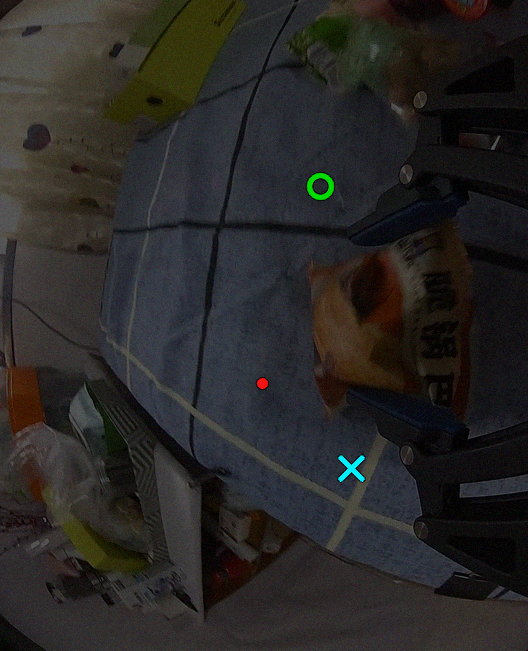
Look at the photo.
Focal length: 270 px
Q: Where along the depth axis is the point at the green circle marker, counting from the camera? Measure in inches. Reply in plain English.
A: Relative to the camera, the point at the green circle marker sits at a depth of 6.0 inches.
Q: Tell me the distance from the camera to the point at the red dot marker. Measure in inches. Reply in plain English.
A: The depth of the point at the red dot marker is 7.2 inches.
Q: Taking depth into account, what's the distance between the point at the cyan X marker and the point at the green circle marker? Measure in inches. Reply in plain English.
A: Taking depth into account, the point at the cyan X marker and the point at the green circle marker are 6.9 inches apart.
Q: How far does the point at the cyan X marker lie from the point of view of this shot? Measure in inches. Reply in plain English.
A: In this image, the depth of the point at the cyan X marker is roughly 5.6 inches.
